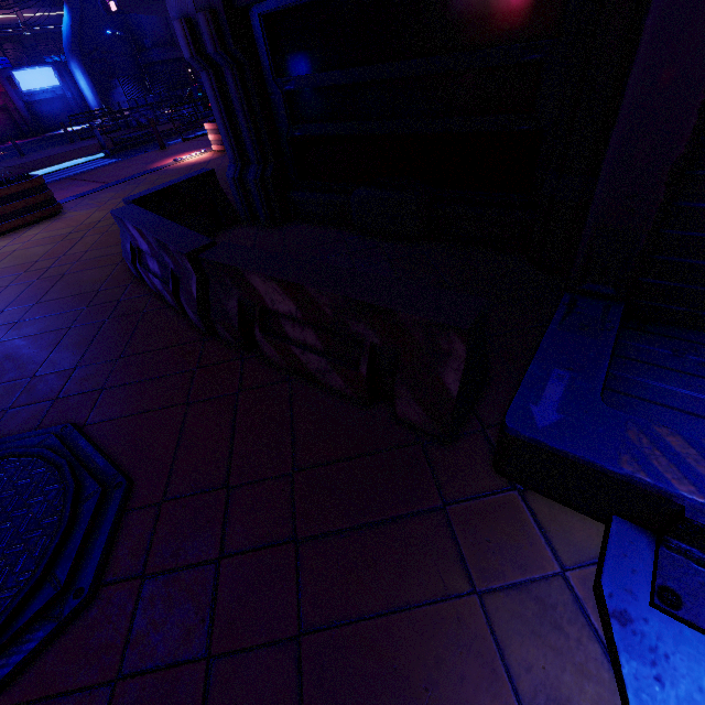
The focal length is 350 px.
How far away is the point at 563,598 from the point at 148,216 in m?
5.15

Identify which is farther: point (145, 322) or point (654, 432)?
point (145, 322)

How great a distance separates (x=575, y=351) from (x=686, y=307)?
103cm

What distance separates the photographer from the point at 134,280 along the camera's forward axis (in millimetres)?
5043

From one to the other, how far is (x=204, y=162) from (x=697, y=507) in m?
12.8

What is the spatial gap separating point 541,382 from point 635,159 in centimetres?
139

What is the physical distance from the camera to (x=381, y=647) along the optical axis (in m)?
1.62

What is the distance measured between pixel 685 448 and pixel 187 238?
4.01 meters

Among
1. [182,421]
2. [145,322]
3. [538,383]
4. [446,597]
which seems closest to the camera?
[446,597]

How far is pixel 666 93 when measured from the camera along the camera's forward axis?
1811mm

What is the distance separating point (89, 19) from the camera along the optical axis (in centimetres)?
3281

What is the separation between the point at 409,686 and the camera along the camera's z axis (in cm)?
151

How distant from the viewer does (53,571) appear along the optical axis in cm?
201

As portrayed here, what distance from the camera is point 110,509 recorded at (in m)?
2.31

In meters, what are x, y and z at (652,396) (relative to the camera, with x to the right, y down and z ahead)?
(1.86, 0.27, 2.18)

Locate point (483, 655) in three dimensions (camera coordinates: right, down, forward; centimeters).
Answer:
(57, 134, 155)

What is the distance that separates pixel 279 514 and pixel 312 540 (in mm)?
271

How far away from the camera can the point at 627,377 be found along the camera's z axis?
232cm

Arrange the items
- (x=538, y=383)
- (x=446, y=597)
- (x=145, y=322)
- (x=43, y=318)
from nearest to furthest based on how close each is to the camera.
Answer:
1. (x=446, y=597)
2. (x=538, y=383)
3. (x=145, y=322)
4. (x=43, y=318)

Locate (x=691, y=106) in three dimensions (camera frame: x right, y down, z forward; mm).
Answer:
(1721, -1251, 1791)

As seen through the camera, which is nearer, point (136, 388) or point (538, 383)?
point (538, 383)

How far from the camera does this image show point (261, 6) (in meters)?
4.28

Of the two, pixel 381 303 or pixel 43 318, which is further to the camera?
pixel 43 318
